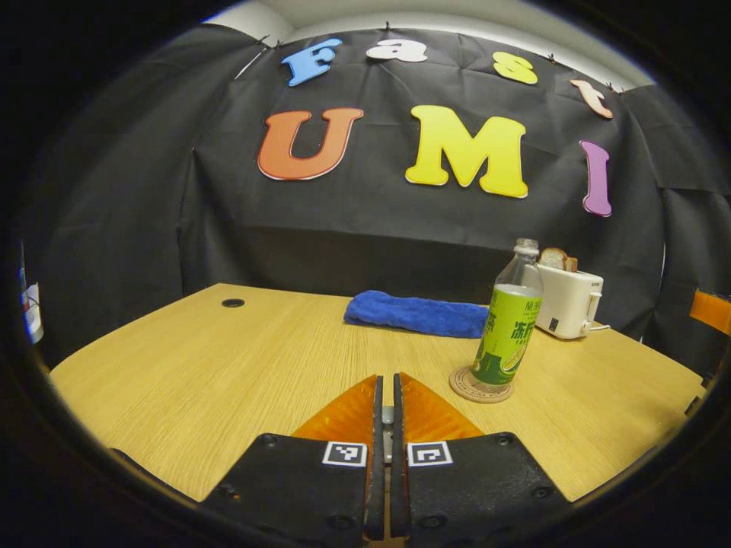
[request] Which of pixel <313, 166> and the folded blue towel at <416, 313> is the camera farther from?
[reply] pixel <313, 166>
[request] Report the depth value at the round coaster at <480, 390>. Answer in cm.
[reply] 23.4 cm
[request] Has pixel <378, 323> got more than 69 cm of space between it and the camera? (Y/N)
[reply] N
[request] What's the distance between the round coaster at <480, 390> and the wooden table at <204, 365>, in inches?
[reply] 13.6 in
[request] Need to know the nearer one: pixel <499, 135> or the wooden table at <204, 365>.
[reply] the wooden table at <204, 365>
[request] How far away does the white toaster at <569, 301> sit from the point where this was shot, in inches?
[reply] 13.7 in
